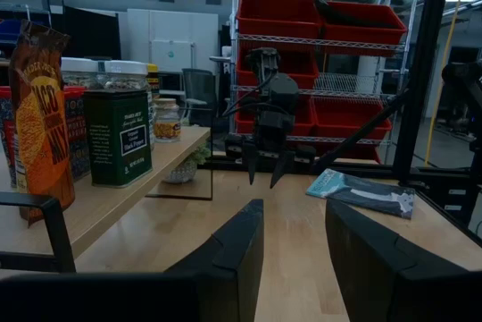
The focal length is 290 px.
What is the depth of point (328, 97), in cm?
212.9
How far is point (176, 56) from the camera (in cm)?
457.4
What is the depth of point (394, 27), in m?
1.80
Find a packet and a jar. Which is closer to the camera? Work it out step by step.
Packet: pixel (44, 178), depth ≈ 18.9 cm
Jar: pixel (167, 122), depth ≈ 40.4 cm
Comparison: 18.9 < 40.4
Closer to the camera: packet
